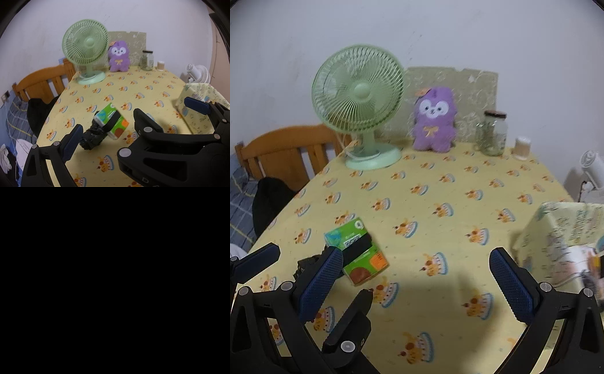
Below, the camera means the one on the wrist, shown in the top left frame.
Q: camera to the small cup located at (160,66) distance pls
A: about 538 mm
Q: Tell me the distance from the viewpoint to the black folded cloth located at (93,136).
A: about 172 mm
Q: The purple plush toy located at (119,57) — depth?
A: about 501 mm
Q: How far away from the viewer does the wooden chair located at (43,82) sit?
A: about 581 mm
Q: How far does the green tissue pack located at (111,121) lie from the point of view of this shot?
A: about 190 mm
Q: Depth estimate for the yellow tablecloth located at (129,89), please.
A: about 374 mm
